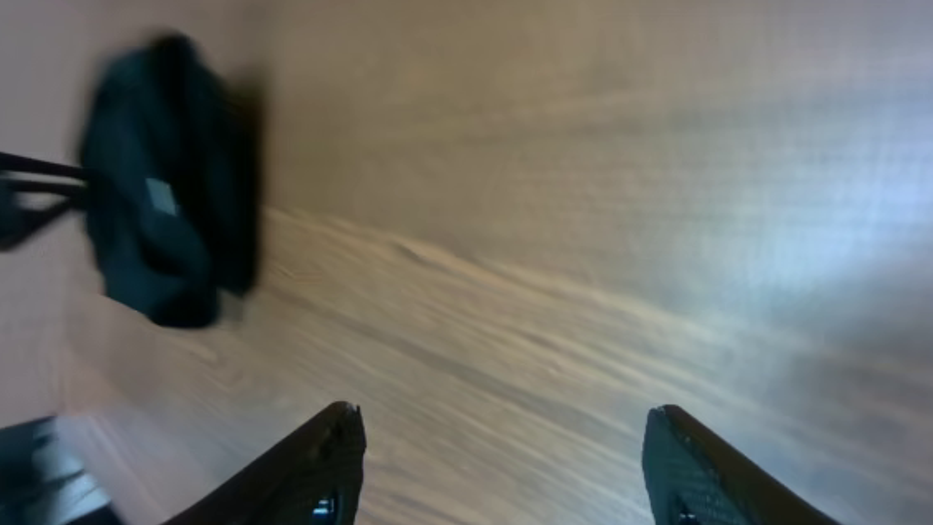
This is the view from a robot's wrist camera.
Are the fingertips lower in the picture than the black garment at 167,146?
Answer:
yes
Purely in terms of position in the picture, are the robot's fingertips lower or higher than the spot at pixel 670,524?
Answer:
higher
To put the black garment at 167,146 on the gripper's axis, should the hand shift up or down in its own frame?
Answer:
down
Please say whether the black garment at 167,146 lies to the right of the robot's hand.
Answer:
no
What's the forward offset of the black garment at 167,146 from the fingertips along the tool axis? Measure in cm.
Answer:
about 34.6 cm
